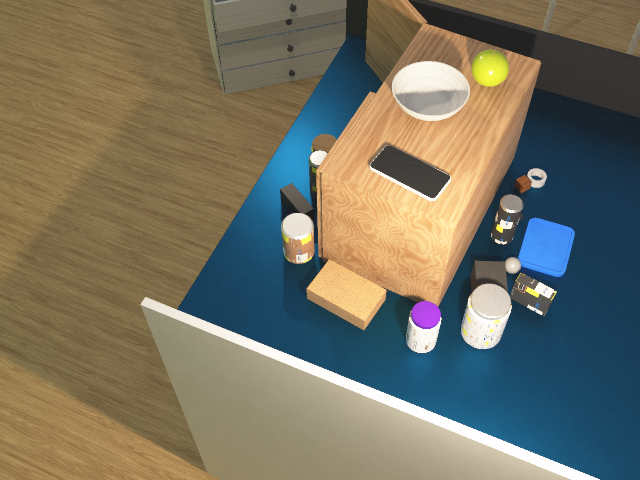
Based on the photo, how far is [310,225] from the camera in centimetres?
179.1

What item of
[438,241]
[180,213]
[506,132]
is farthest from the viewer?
[180,213]

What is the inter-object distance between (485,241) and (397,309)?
0.945ft

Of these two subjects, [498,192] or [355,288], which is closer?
[355,288]

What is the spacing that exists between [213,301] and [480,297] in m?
0.601

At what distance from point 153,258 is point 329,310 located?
4.517 ft

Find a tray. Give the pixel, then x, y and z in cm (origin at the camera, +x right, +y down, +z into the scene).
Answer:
(546, 247), at (53.8, 1.8, 187.7)

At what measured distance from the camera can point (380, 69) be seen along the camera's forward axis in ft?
7.138

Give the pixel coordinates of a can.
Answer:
[298,238]

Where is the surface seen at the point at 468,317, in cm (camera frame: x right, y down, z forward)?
(31.4, 16.4, 166.8)

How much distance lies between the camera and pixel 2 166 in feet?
10.708

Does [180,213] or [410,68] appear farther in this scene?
[180,213]

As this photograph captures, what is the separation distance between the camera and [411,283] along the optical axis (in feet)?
5.745

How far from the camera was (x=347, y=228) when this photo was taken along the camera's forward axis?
1.707 m

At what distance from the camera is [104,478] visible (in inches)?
99.20

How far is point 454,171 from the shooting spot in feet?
5.250

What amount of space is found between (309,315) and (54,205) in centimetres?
173.6

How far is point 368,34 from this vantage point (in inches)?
84.91

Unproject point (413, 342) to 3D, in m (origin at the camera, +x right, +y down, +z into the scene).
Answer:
(0.201, 0.220, 1.696)
